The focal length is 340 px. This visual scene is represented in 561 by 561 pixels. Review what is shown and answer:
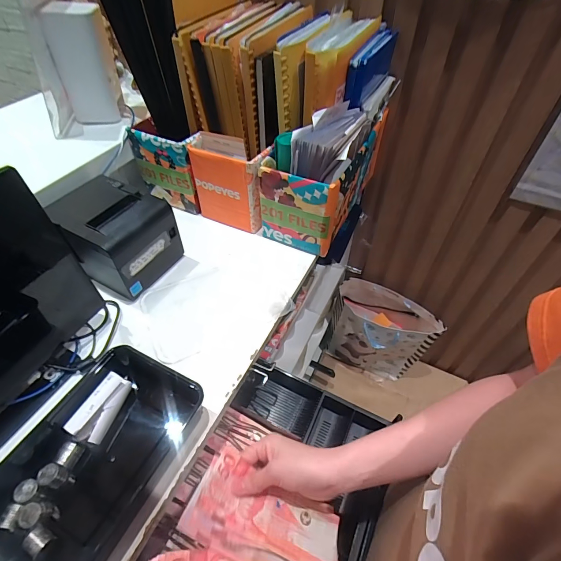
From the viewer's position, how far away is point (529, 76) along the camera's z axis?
62.6cm

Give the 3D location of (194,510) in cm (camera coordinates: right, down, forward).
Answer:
(-8.6, 22.9, 33.5)

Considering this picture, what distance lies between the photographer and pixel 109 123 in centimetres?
68.1

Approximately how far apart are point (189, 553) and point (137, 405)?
0.197 metres

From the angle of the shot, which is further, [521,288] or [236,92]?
[521,288]

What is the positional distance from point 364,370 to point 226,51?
3.508ft

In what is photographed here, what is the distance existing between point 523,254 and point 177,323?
0.833 meters

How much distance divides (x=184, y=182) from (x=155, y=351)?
0.337 meters

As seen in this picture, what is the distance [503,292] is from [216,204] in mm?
805

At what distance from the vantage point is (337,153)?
0.512m

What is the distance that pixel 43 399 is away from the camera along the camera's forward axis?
17.79 inches

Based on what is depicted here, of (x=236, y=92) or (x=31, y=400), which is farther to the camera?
(x=236, y=92)

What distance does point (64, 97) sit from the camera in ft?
2.058

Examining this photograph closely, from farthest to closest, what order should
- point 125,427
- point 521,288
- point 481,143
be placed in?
point 521,288
point 481,143
point 125,427

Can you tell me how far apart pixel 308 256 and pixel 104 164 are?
0.420 metres

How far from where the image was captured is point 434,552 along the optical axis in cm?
21.6

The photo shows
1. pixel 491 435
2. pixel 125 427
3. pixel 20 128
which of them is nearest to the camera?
pixel 491 435

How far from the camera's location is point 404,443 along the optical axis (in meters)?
0.350

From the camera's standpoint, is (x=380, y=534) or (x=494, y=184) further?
(x=494, y=184)

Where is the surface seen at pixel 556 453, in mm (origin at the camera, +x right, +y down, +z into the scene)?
(134, 84, 164)

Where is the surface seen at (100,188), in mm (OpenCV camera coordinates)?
(-302, -154, 565)

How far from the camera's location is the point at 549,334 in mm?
295

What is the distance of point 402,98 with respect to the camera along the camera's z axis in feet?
2.474
